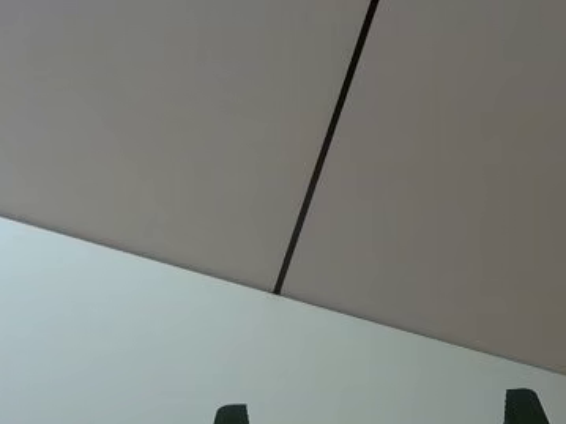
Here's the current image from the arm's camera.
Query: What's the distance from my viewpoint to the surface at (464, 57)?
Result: Around 12.5 in
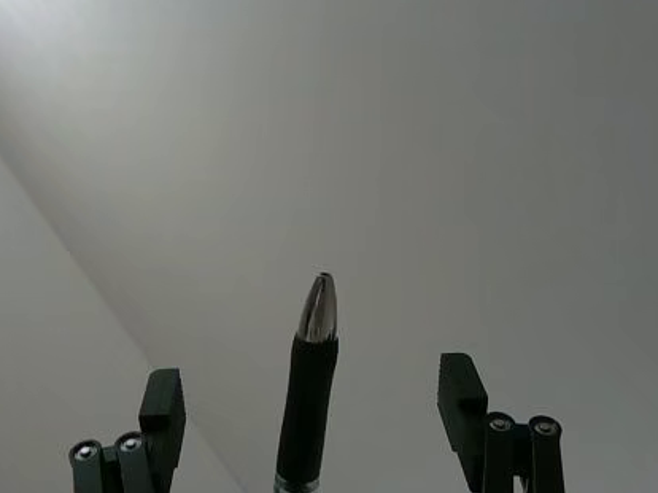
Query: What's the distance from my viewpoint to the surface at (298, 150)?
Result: Around 18.6 in
